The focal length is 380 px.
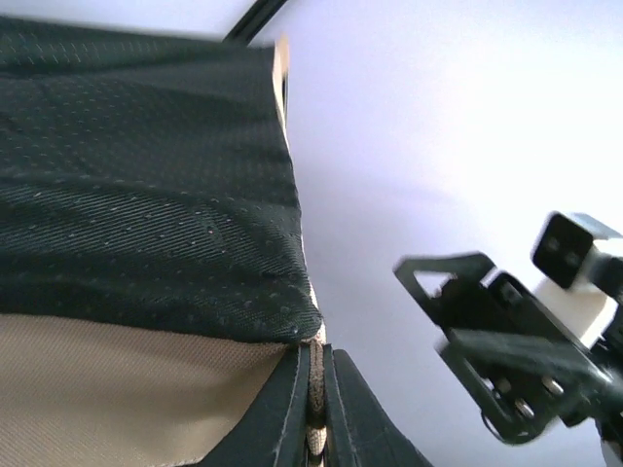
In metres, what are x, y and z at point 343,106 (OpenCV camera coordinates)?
(0.055, -0.236, 0.696)

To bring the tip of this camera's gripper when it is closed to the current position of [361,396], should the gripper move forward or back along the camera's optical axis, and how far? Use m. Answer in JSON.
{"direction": "back", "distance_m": 0.029}

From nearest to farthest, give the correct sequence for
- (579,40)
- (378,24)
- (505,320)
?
(505,320)
(579,40)
(378,24)

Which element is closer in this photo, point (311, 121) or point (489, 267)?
point (489, 267)

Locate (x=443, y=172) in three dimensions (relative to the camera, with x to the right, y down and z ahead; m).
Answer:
(0.222, -0.108, 0.649)

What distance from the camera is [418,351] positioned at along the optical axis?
68.9cm

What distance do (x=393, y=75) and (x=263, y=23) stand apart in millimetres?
271

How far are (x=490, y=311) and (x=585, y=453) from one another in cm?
55.7

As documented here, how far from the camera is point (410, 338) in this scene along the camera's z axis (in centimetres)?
69.1

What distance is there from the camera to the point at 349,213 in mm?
709

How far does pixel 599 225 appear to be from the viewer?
23.4 cm

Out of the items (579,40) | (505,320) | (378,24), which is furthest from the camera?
(378,24)

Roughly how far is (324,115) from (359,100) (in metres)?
0.07

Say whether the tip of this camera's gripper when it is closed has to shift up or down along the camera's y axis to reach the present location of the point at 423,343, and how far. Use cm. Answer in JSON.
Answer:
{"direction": "down", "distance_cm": 16.0}

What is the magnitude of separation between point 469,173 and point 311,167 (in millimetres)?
281

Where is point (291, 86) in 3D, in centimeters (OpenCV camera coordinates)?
(-4.0, -28.5, 72.5)

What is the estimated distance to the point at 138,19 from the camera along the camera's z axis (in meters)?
0.60

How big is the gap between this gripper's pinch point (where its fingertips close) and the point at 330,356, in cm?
1.3

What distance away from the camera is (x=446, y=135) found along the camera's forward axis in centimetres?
64.2

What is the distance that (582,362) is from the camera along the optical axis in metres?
0.20

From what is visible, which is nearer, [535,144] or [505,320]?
[505,320]

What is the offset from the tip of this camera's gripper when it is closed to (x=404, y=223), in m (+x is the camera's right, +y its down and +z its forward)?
(0.161, -0.056, 0.581)

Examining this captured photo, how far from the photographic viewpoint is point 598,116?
570 millimetres

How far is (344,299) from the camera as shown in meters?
0.73

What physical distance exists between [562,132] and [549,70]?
0.323 feet

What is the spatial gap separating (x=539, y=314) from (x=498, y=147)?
0.45 meters
